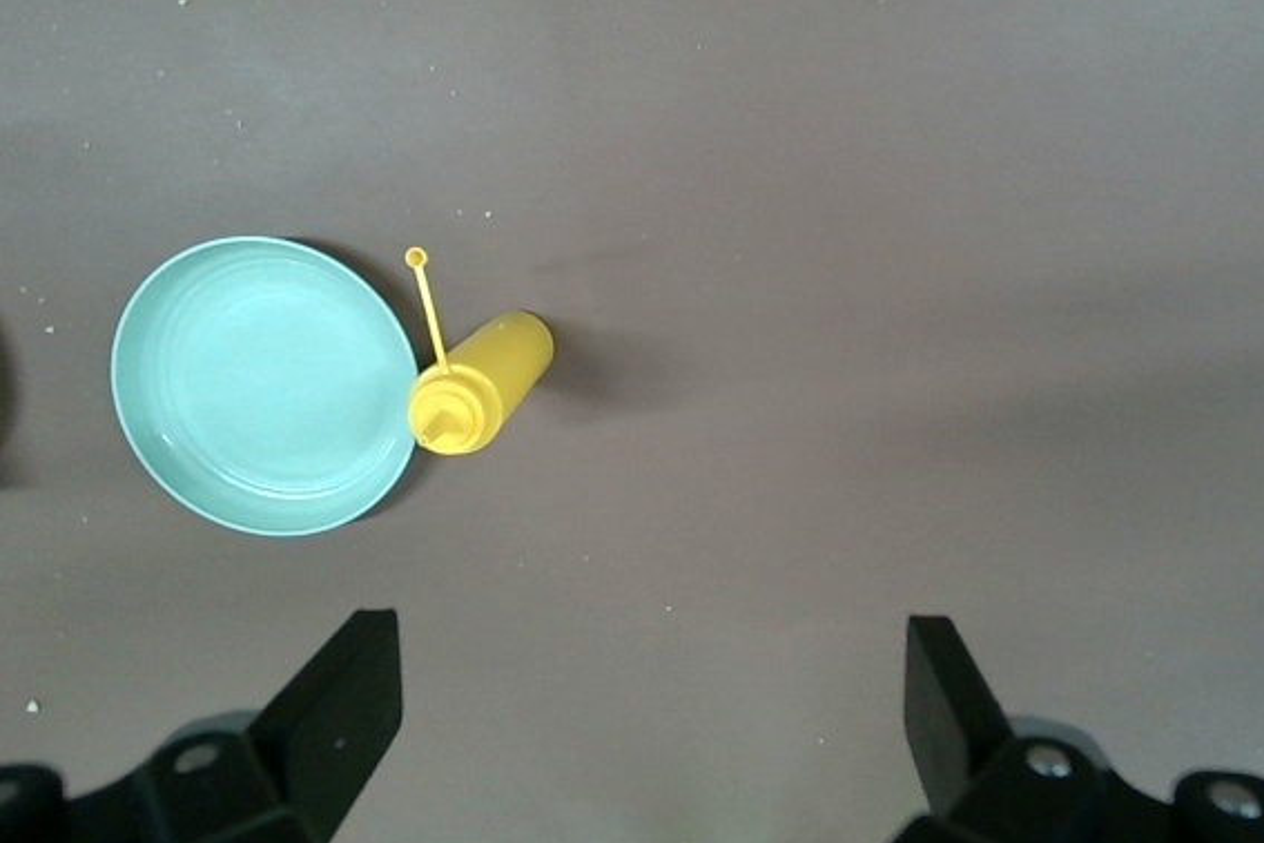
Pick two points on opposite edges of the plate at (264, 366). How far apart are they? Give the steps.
Physical size ~ 19.8 cm
Opposite edges: (264, 237), (264, 534)
Apparent size = 534 - 237 = 297 px
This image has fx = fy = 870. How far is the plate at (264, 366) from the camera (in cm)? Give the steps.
Distance from the camera = focal length * physical size / apparent size = 870 * 19.8 / 297 = 58.0 cm
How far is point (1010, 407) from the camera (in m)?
0.569
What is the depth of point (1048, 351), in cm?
56.1
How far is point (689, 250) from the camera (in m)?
0.552
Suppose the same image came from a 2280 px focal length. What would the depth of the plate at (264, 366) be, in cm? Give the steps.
Distance from the camera = focal length * physical size / apparent size = 2280 * 19.8 / 297 = 152.0 cm
